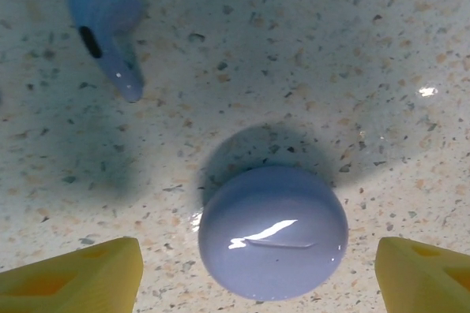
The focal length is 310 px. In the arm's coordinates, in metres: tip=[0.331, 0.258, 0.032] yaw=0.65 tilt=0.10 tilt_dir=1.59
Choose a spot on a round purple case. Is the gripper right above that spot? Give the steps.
Round purple case: pixel (272, 232)
Spot straight below the gripper: (258, 248)
Error right in the picture ~ 0.005 m
Error up in the picture ~ 0.006 m
Picture right, in the arm's axes = (cos(yaw), sin(yaw)) = (cos(0.65), sin(0.65)) = (0.796, 0.605)
Picture up, in the arm's axes = (-sin(yaw), cos(yaw)) = (-0.605, 0.796)
Move = error right * picture right + error up * picture up = 0.005 * (0.796, 0.605) + 0.006 * (-0.605, 0.796) = (0.000, 0.008) m
Target = tip + move = (0.331, 0.258) + (0.000, 0.008) = (0.331, 0.266) m
Length of the move = sqrt(0.000**2 + 0.008**2) = 0.008 m
Lined up (within 0.02 m)? 0.008 < 0.02, so yes
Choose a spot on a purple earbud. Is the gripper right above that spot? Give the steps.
Purple earbud: pixel (111, 21)
Spot straight below the gripper: (258, 248)
Error right in the picture ~ -0.035 m
Error up in the picture ~ 0.067 m
Picture right, in the arm's axes = (cos(yaw), sin(yaw)) = (cos(0.65), sin(0.65)) = (0.796, 0.605)
Picture up, in the arm's axes = (-sin(yaw), cos(yaw)) = (-0.605, 0.796)
Move = error right * picture right + error up * picture up = -0.035 * (0.796, 0.605) + 0.067 * (-0.605, 0.796) = (-0.068, 0.032) m
Target = tip + move = (0.331, 0.258) + (-0.068, 0.032) = (0.263, 0.290) m
Length of the move = sqrt((-0.068)**2 + 0.032**2) = 0.075 m
Lined up (within 0.02 m)? 0.075 >= 0.02, so no
